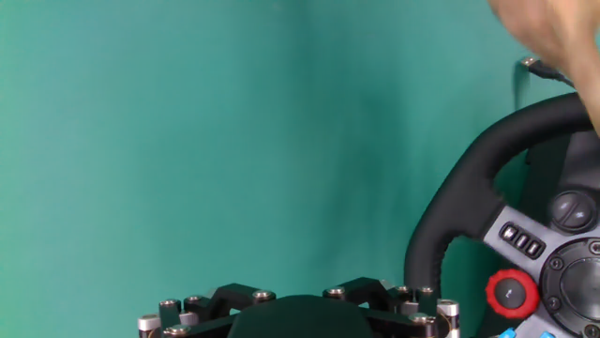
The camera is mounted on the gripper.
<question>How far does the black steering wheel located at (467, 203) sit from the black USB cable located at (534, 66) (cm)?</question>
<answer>19.3 cm</answer>
